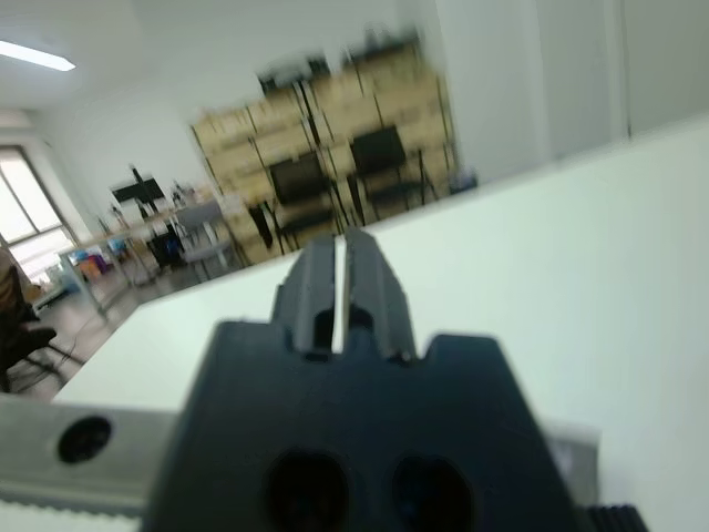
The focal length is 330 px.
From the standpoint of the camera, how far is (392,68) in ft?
8.109

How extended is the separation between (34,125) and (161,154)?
65.92 inches

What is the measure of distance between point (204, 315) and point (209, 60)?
2983 millimetres

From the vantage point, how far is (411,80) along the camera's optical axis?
2.492 meters

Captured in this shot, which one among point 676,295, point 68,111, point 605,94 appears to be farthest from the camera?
point 68,111

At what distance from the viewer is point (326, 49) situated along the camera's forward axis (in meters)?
2.691

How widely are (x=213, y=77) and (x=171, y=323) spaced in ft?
9.551

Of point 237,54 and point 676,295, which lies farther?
point 237,54

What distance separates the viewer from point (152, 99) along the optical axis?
144.52 inches

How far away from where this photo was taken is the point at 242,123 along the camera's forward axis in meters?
2.586

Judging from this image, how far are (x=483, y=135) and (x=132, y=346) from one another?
2.638 meters

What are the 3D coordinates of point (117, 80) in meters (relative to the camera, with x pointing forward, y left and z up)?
(3.617, 2.470, 2.107)

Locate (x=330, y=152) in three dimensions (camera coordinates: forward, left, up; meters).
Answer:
(2.670, 0.062, 0.947)

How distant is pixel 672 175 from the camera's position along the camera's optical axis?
47.6cm

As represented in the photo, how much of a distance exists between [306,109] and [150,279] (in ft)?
8.173

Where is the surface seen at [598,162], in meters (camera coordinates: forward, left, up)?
(0.644, -0.519, 0.211)

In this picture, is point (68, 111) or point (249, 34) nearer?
point (249, 34)

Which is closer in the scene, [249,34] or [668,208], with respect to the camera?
[668,208]

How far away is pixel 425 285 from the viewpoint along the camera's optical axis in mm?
423

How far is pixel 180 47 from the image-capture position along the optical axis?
2732 millimetres

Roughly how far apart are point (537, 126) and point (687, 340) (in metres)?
2.739

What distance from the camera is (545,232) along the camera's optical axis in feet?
1.468

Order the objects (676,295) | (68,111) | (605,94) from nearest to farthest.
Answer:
(676,295), (605,94), (68,111)
